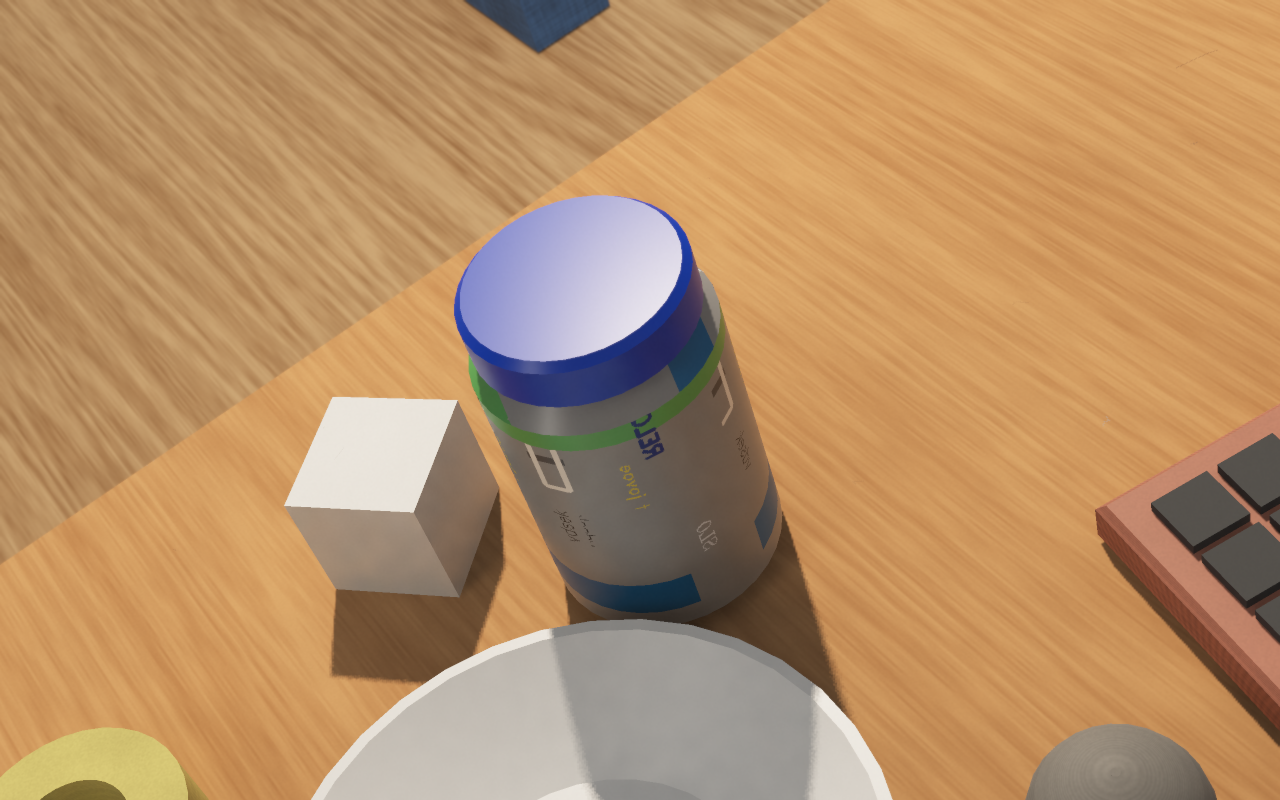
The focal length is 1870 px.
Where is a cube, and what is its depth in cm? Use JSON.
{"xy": [394, 495], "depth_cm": 47.8}
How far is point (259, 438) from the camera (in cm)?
55.9
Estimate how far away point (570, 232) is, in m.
0.430
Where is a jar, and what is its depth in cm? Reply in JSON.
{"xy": [620, 407], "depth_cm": 41.4}
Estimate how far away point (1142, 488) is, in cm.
45.2
